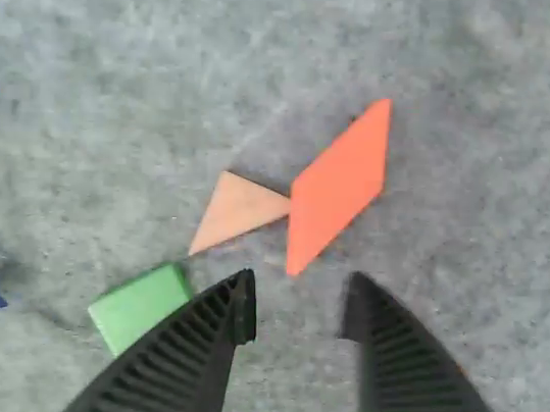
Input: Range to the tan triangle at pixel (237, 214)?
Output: About 18 cm.
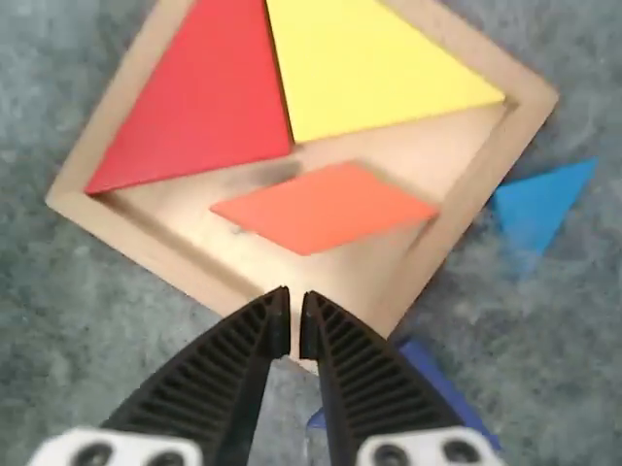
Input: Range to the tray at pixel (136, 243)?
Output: About 15 cm.
